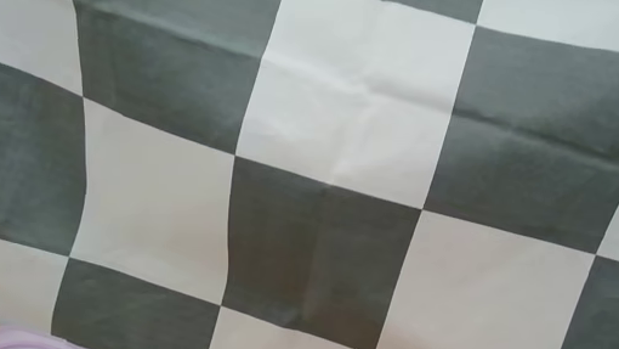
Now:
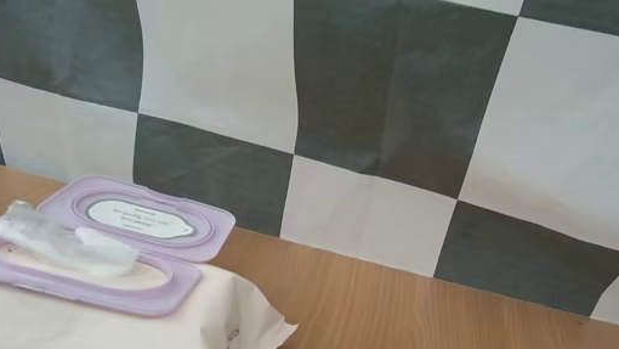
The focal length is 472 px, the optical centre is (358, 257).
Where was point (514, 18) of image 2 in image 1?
[418, 211]
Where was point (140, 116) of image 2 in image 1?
[70, 260]
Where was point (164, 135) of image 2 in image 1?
[92, 279]
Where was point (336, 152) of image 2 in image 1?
[262, 307]
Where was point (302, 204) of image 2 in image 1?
out of view
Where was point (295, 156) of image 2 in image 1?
[222, 307]
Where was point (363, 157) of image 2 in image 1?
[286, 313]
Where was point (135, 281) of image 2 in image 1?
out of view
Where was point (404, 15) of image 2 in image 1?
[328, 200]
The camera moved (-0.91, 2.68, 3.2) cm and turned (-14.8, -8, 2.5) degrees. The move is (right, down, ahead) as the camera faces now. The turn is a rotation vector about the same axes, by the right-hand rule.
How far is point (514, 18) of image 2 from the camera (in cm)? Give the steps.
In image 1: (418, 211)
Lens distortion: small
With the camera's turn undone = (418, 211) rotated by (14.8, 8, -2.5) degrees = (488, 74)
Parallax in y = 74 − 18 = 56 px
Pixels from centre = 74 − 257 = -183 px
Depth = (focal length × move down − pixels from centre × move ahead) ÷ parallax = (472 × 2.68 − (-183) × 3.2) ÷ 56 = (1264.96 − (-585.6)) ÷ 56 = 1850.56 ÷ 56 = 33.0 cm
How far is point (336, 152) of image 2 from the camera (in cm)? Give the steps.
In image 1: (262, 307)
Lens distortion: small
With the camera's turn undone = (262, 307) rotated by (14.8, 8, -2.5) degrees = (329, 187)
Parallax in y = 187 − 152 = 35 px
Pixels from centre = 187 − 257 = -70 px
Depth = (focal length × move down − pixels from centre × move ahead) ÷ parallax = (472 × 2.68 − (-70) × 3.2) ÷ 35 = (1264.96 − (-224)) ÷ 35 = 1488.96 ÷ 35 = 42.5 cm
